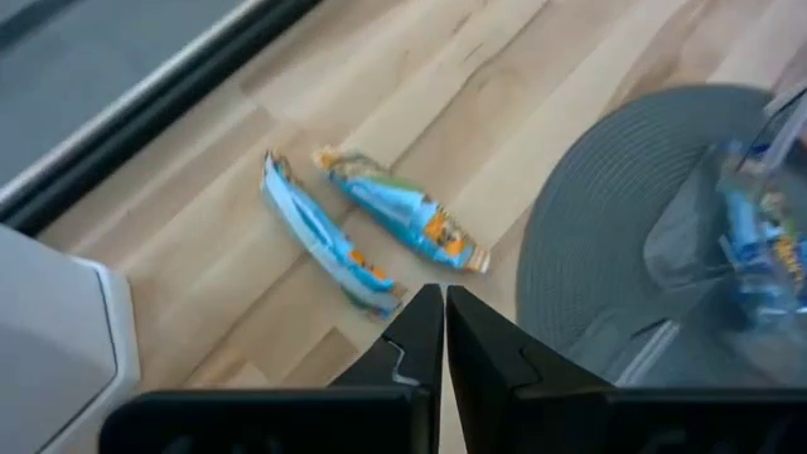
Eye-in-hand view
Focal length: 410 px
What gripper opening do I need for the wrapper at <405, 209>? I'd put it at 34mm.
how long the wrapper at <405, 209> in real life I'd guess 134mm.
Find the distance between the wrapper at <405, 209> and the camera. Looks like 264mm.
